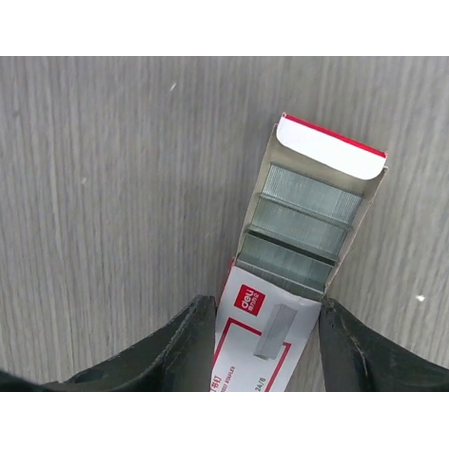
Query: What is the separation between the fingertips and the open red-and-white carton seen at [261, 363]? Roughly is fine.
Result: 2 cm
